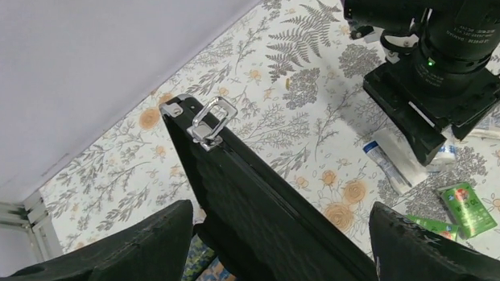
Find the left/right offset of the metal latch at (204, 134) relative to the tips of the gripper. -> left 5.7 centimeters
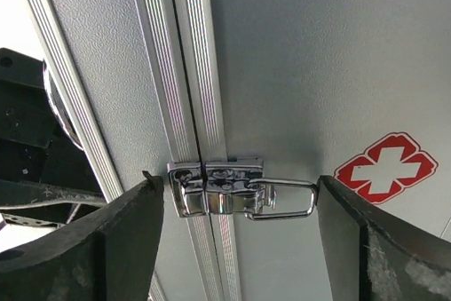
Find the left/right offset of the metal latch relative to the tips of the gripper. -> left 0.5 centimeters
